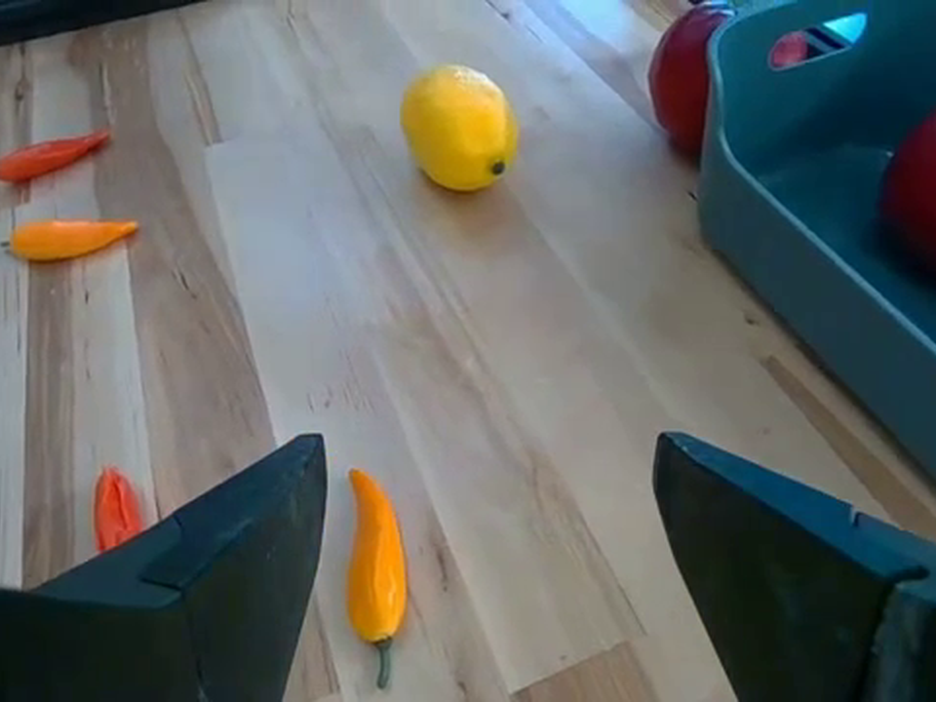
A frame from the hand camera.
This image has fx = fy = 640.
**Suppose the thin orange pepper at column 38, row 158 got nudged directly away from the yellow lemon at column 459, row 119. Would it move to the left or right in the image?**
Left.

**Keeping the thin orange pepper at column 38, row 158 visible while masking the yellow lemon at column 459, row 119, from which side of the image should a card slide in: left or right?**
Right.

